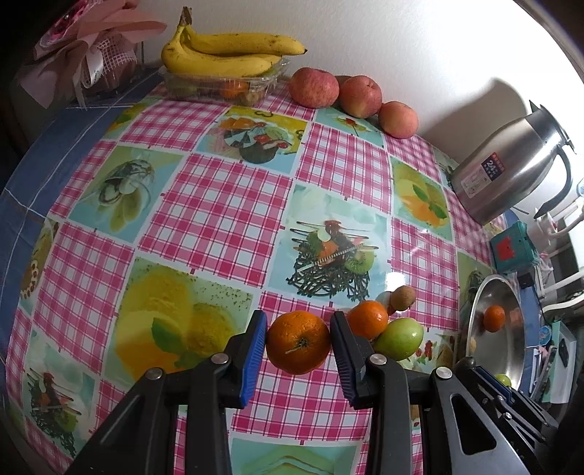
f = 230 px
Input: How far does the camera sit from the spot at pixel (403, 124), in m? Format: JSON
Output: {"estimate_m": 0.295}
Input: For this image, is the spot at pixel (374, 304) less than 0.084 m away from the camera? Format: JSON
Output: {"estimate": false}
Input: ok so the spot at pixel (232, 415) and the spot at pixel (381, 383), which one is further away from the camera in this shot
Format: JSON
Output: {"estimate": "spot at pixel (232, 415)"}
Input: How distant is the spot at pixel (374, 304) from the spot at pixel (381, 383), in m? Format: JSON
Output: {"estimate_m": 0.116}
